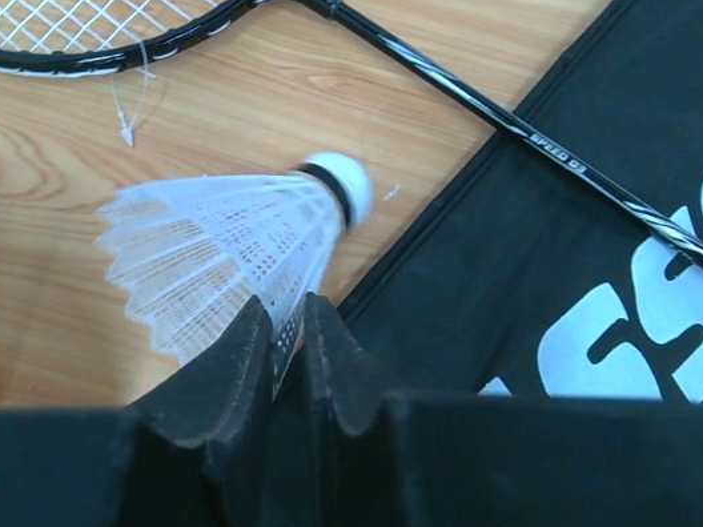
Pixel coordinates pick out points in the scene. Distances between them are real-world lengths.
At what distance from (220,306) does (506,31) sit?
145 millimetres

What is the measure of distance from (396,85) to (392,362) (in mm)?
97

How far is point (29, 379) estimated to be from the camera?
16.9 centimetres

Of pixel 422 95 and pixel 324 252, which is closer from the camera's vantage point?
pixel 324 252

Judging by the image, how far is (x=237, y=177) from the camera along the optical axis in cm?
18.7

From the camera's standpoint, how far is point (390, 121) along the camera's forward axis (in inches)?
7.88

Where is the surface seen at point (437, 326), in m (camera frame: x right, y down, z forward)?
(0.026, 0.019, 0.180)

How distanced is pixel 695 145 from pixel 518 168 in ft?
0.216

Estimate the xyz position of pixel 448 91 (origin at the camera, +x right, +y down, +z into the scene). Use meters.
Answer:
(0.032, -0.058, 0.193)

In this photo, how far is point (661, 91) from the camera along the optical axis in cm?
21.1

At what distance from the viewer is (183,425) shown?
2.70 inches

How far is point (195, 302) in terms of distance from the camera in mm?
174

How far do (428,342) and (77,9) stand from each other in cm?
16.5

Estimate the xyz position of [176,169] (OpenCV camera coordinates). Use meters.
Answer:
(-0.059, -0.032, 0.187)

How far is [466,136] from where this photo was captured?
202 mm

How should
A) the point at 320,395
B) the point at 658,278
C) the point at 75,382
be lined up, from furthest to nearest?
1. the point at 658,278
2. the point at 75,382
3. the point at 320,395

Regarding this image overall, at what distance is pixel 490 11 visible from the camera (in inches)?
8.48

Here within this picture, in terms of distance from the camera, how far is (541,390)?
7.01 inches

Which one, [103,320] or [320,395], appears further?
[103,320]

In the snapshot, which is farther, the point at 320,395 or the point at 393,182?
the point at 393,182

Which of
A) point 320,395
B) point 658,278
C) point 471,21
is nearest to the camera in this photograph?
point 320,395

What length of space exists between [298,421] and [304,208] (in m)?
0.065

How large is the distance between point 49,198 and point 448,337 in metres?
0.137
